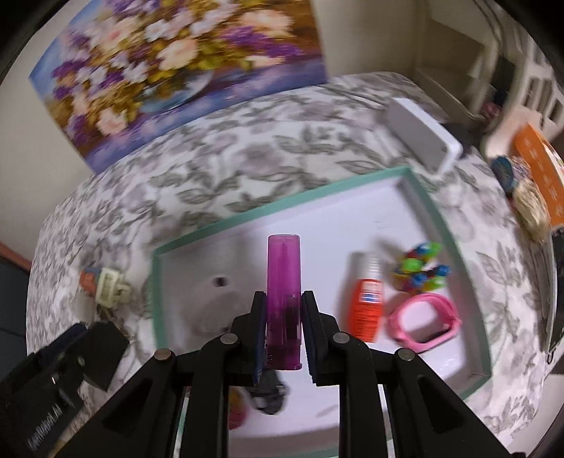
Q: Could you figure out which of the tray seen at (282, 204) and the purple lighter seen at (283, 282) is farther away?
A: The tray.
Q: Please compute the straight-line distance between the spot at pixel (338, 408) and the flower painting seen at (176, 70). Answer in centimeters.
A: 51.3 centimetres.
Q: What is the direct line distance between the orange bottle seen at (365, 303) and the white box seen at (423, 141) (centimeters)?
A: 20.4 centimetres.
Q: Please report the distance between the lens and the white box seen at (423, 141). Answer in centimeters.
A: 19.8 centimetres.
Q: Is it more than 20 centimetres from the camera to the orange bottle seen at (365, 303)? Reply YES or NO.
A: NO.
